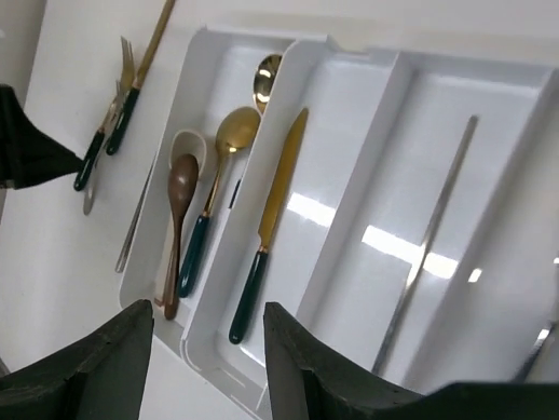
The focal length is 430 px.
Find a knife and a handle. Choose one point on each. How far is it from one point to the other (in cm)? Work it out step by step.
Knife: pixel (294, 140), depth: about 33.1 cm
Handle: pixel (250, 292), depth: about 34.8 cm
Offset in the image plane: about 12.4 cm
Depth offset = 34.8 - 33.1 = 1.7 cm
Total distance = sqrt(offset in the image plane^2 + depth offset^2) = sqrt(12.4^2 + 1.7^2) = 12.5 cm
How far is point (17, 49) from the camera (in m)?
0.624
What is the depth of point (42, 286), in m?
0.600
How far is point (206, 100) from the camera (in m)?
0.393
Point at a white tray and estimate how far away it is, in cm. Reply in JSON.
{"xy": [390, 110], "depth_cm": 27.6}
